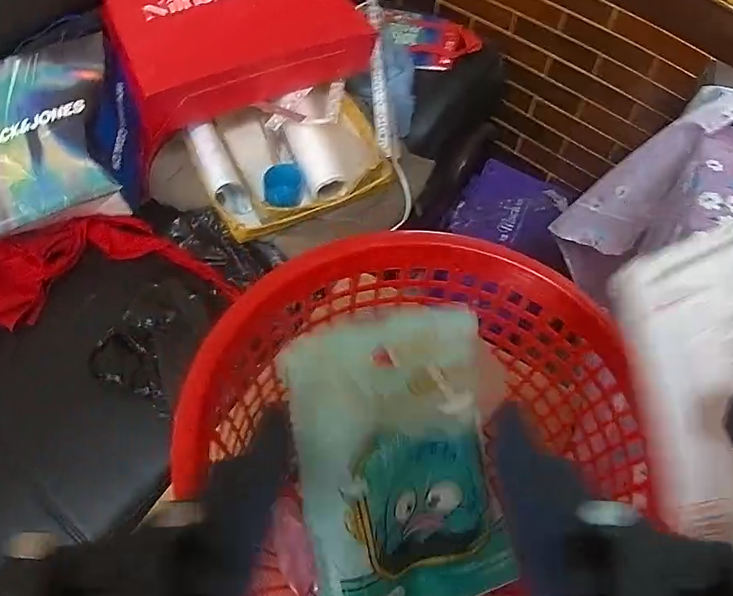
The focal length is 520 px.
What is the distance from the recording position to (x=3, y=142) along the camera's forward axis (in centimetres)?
56.2

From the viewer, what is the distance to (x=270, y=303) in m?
0.21

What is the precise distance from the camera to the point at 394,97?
2.641ft

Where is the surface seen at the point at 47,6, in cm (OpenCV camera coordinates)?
(-53.0, -46.6, 61.8)

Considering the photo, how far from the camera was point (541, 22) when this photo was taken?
34.32 inches

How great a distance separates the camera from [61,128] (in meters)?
0.58

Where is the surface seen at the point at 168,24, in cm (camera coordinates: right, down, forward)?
(-28.0, -37.5, 60.4)

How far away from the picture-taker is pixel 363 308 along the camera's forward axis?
0.26m

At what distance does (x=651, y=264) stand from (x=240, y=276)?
1.601 ft

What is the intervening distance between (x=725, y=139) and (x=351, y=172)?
46.3 cm

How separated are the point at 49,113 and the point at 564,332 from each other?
688 mm

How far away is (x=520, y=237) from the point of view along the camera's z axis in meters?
0.99

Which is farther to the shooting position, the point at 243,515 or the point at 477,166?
the point at 477,166

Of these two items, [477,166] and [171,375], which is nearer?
[171,375]

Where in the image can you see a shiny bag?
(34, 135)

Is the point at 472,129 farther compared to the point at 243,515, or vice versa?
the point at 472,129

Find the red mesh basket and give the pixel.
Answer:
(306, 310)

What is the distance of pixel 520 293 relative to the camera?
244mm

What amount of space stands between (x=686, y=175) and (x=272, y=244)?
497 mm
